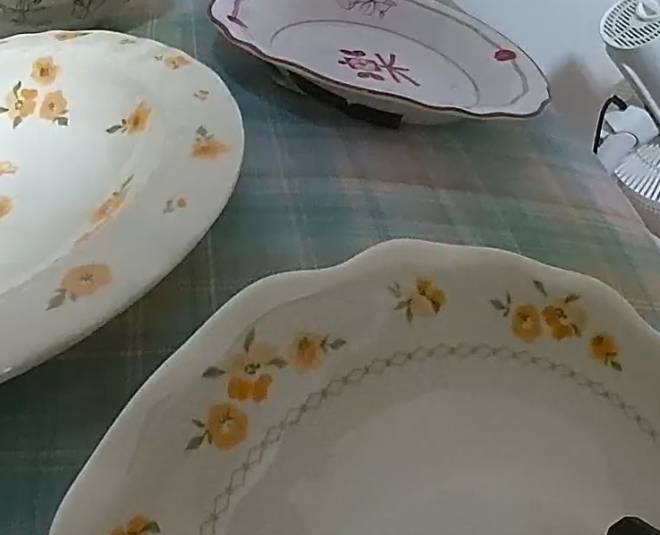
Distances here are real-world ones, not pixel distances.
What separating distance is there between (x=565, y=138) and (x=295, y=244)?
0.203m

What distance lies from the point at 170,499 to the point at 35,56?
0.208 meters

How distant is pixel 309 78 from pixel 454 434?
5.79 inches

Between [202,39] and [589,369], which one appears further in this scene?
[202,39]

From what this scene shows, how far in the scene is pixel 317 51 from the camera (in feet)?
0.954

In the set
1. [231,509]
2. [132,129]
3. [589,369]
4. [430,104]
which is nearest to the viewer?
[231,509]

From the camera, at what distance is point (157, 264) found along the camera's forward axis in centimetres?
12.8

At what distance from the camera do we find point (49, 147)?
196 millimetres

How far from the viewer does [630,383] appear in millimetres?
150

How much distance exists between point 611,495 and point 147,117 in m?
0.193

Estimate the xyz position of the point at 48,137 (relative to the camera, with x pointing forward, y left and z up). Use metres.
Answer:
(0.199, 0.108, 0.059)

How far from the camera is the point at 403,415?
13.7 centimetres

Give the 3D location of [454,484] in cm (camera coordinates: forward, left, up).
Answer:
(13.2, -3.4, -5.4)

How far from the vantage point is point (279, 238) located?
0.621ft

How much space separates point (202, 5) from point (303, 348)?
0.299 meters

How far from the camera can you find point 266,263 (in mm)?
180

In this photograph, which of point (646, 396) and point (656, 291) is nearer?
point (646, 396)

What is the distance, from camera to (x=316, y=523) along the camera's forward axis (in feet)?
0.377

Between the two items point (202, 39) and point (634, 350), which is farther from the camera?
point (202, 39)

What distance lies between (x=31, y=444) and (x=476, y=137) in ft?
0.790

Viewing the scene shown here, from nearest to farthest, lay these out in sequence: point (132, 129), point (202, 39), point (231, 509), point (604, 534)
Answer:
point (231, 509), point (604, 534), point (132, 129), point (202, 39)

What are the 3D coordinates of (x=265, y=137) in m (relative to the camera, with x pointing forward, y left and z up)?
(0.231, 0.025, 0.056)

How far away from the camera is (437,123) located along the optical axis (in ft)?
0.843
